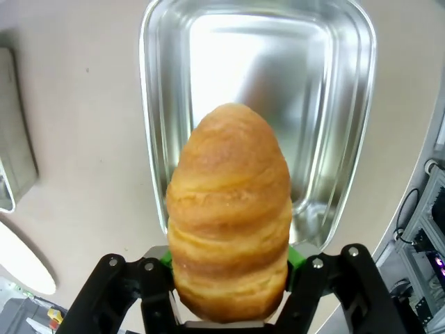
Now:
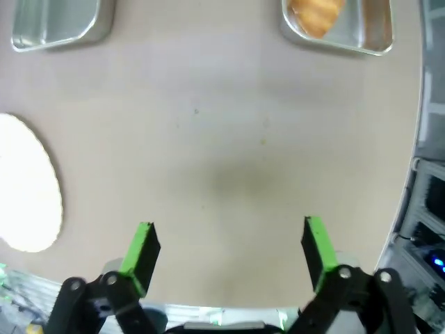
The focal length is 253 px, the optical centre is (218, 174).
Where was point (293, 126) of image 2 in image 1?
hidden
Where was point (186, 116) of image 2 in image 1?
hidden
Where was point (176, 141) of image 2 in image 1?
hidden
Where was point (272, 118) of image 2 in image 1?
hidden
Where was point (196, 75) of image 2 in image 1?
[108, 231]
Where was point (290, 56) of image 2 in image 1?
hidden
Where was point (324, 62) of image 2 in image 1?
hidden
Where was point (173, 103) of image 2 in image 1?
[98, 248]
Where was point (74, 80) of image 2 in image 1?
[22, 208]
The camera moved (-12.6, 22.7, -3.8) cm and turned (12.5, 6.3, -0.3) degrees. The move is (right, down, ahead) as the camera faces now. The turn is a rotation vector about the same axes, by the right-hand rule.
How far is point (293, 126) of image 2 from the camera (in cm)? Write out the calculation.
In image 1: hidden, so can't triangulate
Depth by eye ≈ 26.4 cm
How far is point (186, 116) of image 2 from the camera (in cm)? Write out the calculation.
In image 1: hidden, so can't triangulate
Depth by eye ≈ 27.6 cm
